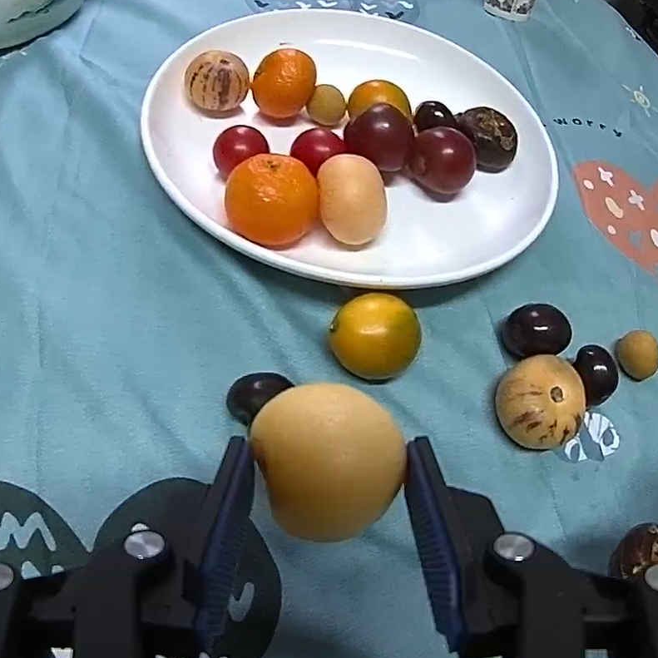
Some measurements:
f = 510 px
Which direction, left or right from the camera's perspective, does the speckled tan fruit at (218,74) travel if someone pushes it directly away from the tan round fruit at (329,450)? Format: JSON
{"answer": "left"}
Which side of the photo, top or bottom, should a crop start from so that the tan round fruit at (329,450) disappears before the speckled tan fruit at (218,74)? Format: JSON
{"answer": "bottom"}
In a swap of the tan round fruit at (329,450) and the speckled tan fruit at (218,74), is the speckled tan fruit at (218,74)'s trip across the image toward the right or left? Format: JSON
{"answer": "right"}
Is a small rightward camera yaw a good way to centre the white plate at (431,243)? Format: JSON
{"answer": "yes"}
